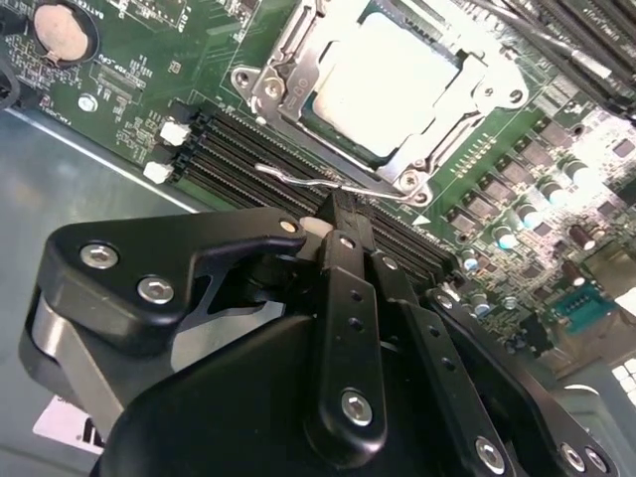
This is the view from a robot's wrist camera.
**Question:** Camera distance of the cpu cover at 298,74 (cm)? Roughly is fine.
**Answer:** From the lens, the cpu cover at 298,74 is about 15cm away.

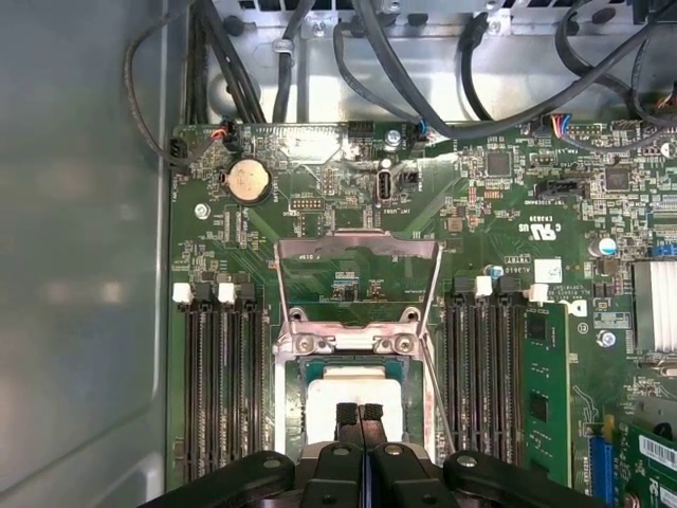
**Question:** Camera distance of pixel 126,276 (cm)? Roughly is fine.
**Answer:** From the lens, pixel 126,276 is about 17cm away.

